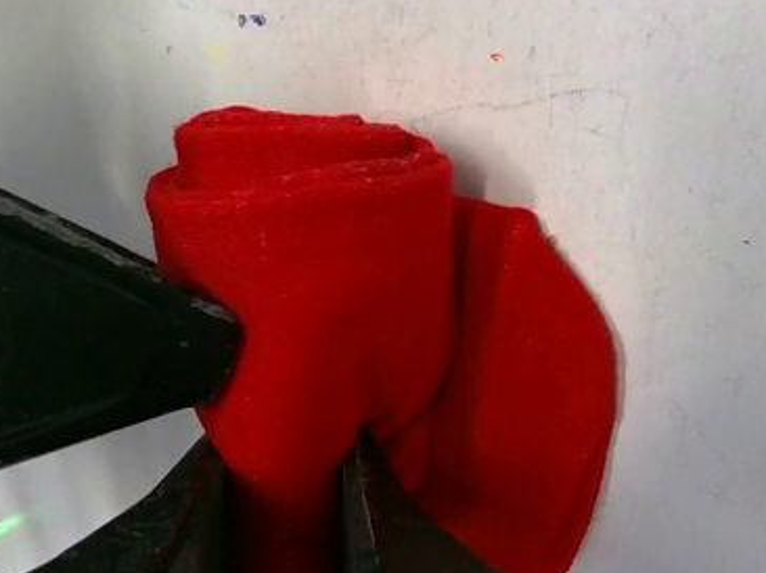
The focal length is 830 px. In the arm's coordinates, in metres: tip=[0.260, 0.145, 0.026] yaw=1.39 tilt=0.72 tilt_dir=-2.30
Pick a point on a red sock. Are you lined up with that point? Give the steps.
Red sock: pixel (335, 348)
Spot straight below the gripper: (349, 400)
Offset right in the image ≈ 0.017 m
Offset up in the image ≈ 0.031 m
Image right, in the arm's axes = (cos(yaw), sin(yaw)) = (cos(1.39), sin(1.39)) = (0.180, 0.984)
Image up, in the arm's axes = (-sin(yaw), cos(yaw)) = (-0.984, 0.180)
Move = offset right · image right + offset up · image up = 0.017 · (0.180, 0.984) + 0.031 · (-0.984, 0.180) = (-0.027, 0.022) m
New position = tip + move = (0.260, 0.145) + (-0.027, 0.022) = (0.233, 0.167) m
Length of the move = √((-0.027)² + 0.022²) = 0.035 m
Lined up (within 0.02 m)? 0.035 ≥ 0.02, so no
